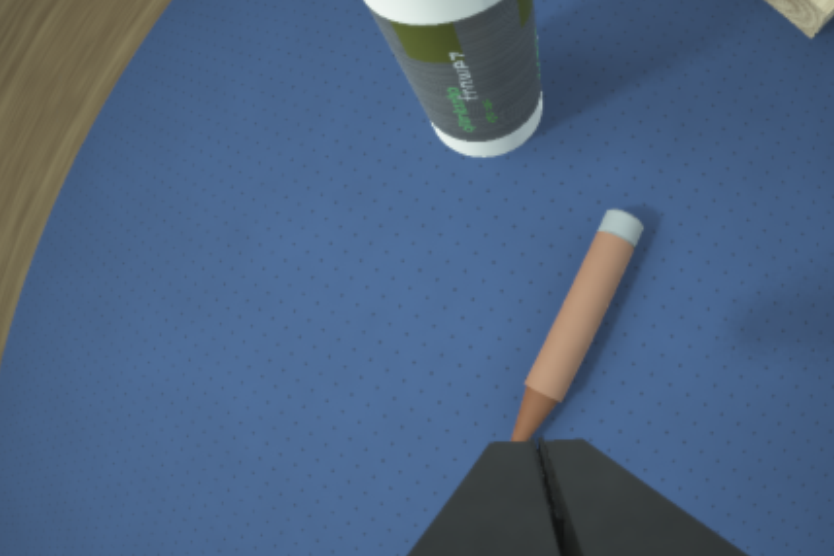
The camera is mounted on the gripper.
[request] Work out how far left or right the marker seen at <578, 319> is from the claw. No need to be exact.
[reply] right by 2 cm
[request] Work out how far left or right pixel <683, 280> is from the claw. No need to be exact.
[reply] right by 7 cm
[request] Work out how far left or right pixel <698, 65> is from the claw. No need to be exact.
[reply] right by 9 cm
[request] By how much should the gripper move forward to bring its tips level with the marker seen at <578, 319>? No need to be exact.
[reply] approximately 8 cm
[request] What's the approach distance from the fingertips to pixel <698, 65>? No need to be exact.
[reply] approximately 12 cm
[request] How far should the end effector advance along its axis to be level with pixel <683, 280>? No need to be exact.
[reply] approximately 9 cm
